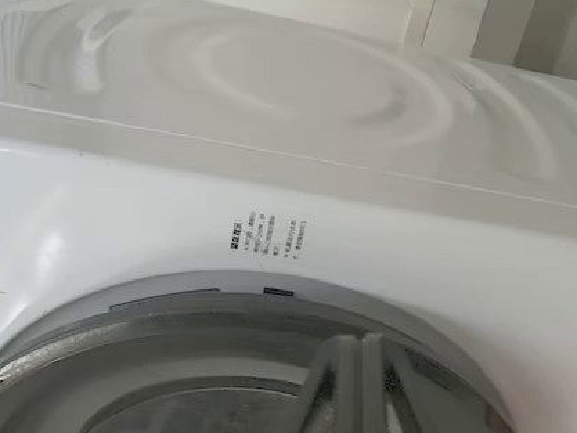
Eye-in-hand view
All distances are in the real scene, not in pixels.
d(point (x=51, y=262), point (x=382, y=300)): 218mm.
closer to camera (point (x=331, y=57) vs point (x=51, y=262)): Point (x=51, y=262).
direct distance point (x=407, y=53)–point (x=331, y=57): 115mm.
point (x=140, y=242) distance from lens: 441mm.
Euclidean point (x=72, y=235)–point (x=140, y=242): 43mm.
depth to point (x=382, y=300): 450mm.
